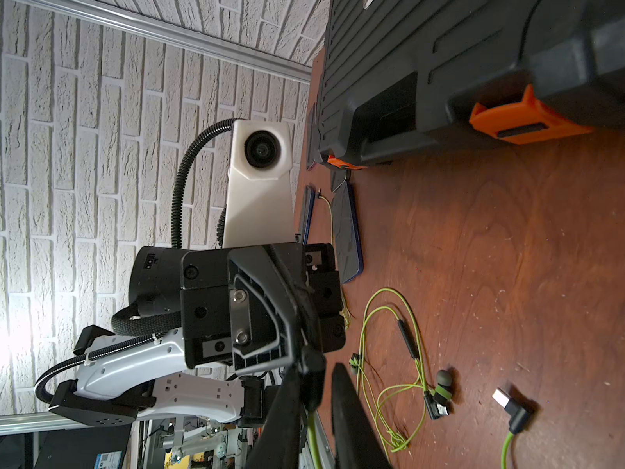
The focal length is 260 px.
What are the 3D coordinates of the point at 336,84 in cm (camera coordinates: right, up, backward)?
(2.9, 16.7, -31.2)

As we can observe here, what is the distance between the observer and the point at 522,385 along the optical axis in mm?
165

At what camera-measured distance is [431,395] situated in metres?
0.230

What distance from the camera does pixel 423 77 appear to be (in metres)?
0.159

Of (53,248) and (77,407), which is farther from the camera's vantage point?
(53,248)

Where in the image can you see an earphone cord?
(313, 440)

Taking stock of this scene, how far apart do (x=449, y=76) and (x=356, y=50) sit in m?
0.157

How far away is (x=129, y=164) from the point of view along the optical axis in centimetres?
71.2

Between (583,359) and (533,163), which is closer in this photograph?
(583,359)

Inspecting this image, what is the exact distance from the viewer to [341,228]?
442 millimetres

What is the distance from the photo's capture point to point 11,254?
2.221ft

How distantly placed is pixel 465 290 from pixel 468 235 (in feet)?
0.137

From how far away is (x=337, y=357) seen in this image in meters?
0.441

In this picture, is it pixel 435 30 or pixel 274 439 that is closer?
pixel 274 439

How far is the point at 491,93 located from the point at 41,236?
965 mm

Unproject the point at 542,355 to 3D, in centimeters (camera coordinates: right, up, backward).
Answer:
(13.7, -6.7, -15.5)

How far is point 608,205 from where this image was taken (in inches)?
5.14

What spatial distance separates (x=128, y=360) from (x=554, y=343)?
42.9cm
